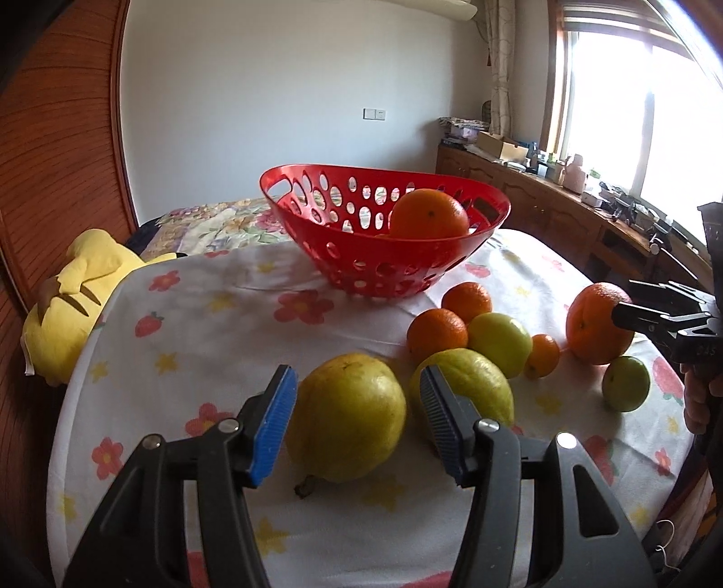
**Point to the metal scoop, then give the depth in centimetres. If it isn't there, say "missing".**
missing

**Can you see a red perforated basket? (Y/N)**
Y

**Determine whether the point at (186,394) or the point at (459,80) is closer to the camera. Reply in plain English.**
The nearer one is the point at (186,394).

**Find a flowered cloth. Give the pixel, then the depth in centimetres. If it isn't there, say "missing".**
(203,316), 22.8 cm

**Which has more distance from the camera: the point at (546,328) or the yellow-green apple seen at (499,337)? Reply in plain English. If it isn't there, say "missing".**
The point at (546,328) is further away.

